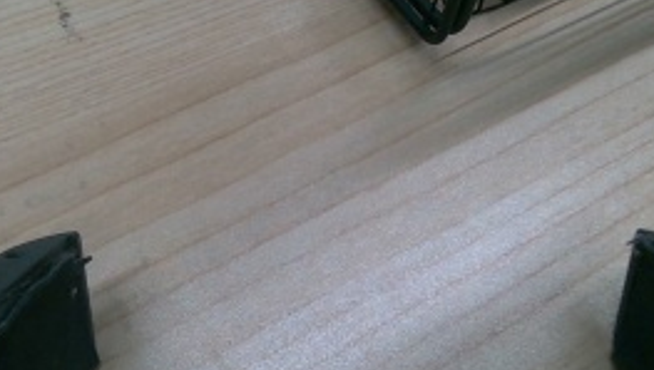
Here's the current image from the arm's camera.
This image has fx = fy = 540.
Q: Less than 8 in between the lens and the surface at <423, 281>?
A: Yes
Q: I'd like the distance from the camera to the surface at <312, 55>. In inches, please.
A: 5.1 in
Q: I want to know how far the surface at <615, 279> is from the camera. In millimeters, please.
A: 104 mm
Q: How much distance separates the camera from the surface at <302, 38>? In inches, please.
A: 5.2 in
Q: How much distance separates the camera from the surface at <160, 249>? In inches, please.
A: 4.1 in
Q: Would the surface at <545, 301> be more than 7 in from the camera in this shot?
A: No
